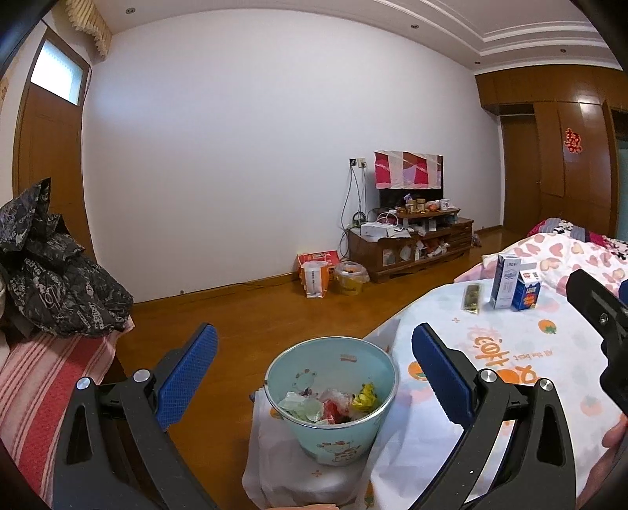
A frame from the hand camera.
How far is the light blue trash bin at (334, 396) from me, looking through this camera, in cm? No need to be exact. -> About 45 centimeters.
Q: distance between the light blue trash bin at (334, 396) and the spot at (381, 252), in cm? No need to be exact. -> About 163 centimeters.
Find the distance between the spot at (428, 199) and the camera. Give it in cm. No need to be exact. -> About 237 centimeters.
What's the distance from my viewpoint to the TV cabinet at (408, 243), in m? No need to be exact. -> About 2.06 meters.
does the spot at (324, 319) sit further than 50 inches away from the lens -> Yes.
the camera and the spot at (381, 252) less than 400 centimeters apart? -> Yes.
